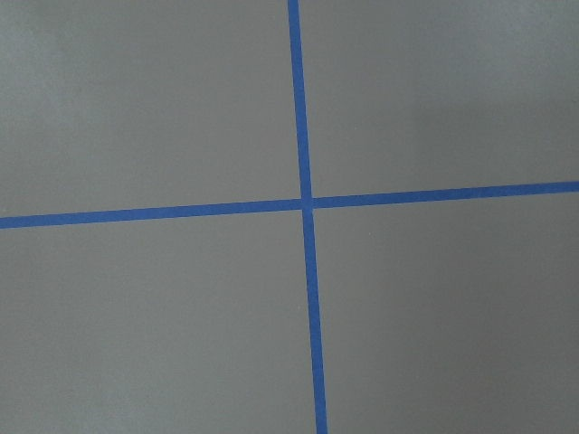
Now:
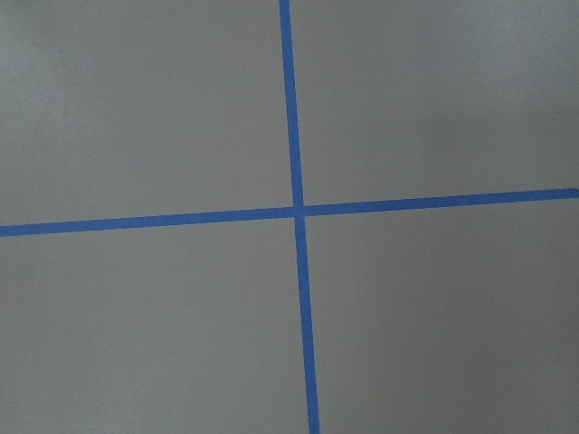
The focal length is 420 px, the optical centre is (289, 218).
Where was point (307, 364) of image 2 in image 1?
[314, 360]
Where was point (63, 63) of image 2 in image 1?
[62, 48]
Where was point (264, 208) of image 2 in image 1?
[271, 200]
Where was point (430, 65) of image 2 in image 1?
[442, 53]
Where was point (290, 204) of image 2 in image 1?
[298, 196]
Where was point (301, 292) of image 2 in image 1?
[309, 287]
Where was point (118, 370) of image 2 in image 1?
[121, 366]
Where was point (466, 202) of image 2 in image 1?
[478, 195]
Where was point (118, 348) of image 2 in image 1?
[121, 344]
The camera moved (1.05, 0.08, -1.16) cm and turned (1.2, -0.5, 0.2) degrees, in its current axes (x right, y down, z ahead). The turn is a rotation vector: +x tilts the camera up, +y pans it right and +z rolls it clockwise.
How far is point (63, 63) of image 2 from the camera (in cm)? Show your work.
Same point in image 1: (62, 48)
Lens distortion: small
With the camera's turn undone = (62, 48) rotated by (-1.2, 0.5, -0.2) degrees = (68, 60)
Parallax in x = 68 - 63 = 5 px, too small to triangulate
Estimated depth: about 40.3 cm
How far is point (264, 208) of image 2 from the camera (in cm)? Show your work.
Same point in image 1: (271, 200)
Lens distortion: small
With the camera's turn undone = (271, 200) rotated by (-1.2, 0.5, -0.2) degrees = (275, 209)
Parallax in x = 275 - 264 = 11 px
Pixels from centre = 275 - 289 = -14 px
Depth = (focal length * move right - pixels from centre * move ahead) / parallax = (420 * 1.05 - (-14) * (-1.16)) / 11 = (441 - 16.24) / 11 = 424.76 / 11 = 38.6 cm
